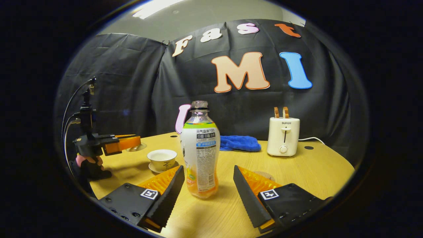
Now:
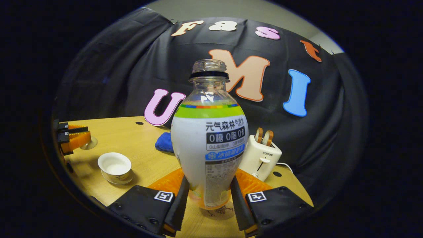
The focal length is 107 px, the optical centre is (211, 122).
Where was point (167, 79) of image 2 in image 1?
[186, 95]
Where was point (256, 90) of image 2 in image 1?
[261, 79]
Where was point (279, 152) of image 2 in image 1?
[297, 119]
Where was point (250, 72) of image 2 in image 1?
[250, 67]
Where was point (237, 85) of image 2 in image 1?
[244, 80]
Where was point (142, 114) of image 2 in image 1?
[174, 129]
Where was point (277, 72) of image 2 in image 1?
[271, 59]
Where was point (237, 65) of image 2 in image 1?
[238, 65]
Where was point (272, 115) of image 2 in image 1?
[284, 95]
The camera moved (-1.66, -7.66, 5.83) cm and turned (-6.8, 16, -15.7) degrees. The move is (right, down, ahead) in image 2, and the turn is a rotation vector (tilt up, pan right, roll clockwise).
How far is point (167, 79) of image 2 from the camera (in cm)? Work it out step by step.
Match in image 1: (186, 95)
Lens distortion: too large to triangulate
Estimated depth ≈ 60.7 cm
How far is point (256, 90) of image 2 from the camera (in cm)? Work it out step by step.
Match in image 1: (261, 79)
Lens distortion: too large to triangulate
Estimated depth ≈ 43.4 cm
